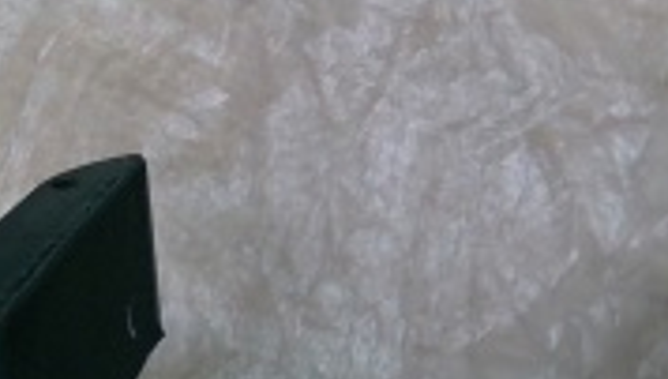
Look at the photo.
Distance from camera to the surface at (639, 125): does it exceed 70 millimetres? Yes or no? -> Yes
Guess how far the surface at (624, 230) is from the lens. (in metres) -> 0.116 metres
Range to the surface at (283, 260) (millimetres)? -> 118 millimetres
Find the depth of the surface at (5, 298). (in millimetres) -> 68 millimetres
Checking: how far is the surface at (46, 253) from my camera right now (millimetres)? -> 75 millimetres
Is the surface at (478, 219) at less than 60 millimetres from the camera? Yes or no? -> No
